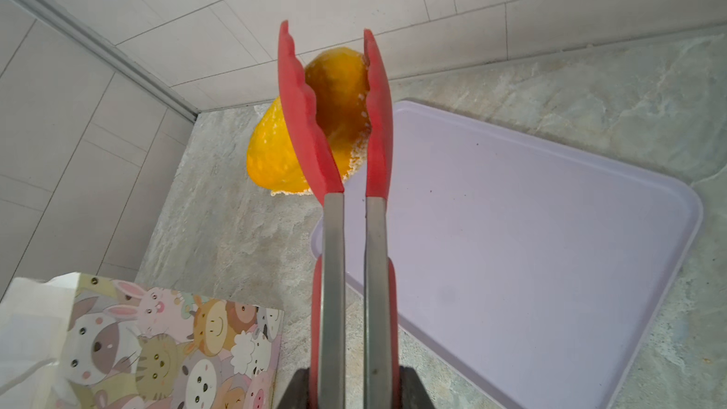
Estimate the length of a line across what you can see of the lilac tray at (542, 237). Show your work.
Real span ~ 27.4 cm
Edges: (480, 389), (554, 143)
Apparent span = sqrt((554 - 480)**2 + (389 - 143)**2) = 257 px
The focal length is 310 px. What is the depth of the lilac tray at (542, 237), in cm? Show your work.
Distance = focal length * real span / apparent span = 310 * 27.4 / 257 = 33.1 cm
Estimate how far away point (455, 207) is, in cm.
40.5
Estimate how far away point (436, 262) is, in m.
0.392
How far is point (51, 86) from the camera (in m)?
0.592
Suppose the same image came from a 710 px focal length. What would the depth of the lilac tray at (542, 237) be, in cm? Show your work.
Distance = focal length * real span / apparent span = 710 * 27.4 / 257 = 75.7 cm
